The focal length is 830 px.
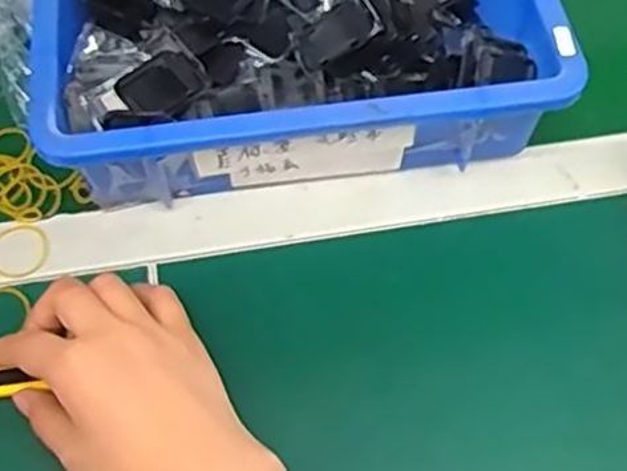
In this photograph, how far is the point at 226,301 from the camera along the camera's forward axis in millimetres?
470

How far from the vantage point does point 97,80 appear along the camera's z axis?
44.5 cm

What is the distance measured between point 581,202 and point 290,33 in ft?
0.642

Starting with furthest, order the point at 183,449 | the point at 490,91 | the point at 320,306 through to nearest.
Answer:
the point at 320,306, the point at 490,91, the point at 183,449

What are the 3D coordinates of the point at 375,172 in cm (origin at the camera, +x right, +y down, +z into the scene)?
(3.7, -3.7, 48.9)

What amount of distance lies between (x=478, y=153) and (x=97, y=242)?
22.7 cm

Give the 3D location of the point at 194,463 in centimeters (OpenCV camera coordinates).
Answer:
(-4.9, 9.4, 34.1)

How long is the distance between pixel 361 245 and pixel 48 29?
0.698 feet

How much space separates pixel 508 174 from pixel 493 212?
2.6cm

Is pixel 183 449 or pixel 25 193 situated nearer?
pixel 183 449

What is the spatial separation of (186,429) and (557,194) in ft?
0.862

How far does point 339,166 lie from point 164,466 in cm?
20.7

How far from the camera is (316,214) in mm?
477

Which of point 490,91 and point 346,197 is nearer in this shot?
point 490,91

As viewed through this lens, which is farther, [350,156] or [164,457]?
[350,156]

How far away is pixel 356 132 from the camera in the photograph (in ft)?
1.473

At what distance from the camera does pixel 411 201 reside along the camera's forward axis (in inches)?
18.96

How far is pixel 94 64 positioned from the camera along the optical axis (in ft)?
1.473

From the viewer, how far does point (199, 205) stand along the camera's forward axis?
48.1 cm

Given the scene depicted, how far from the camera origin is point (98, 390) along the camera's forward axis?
0.354 meters

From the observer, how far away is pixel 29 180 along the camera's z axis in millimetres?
491

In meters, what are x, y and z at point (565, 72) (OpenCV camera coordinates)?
(0.133, -0.086, 0.437)

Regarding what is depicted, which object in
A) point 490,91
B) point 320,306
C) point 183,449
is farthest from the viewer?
point 320,306
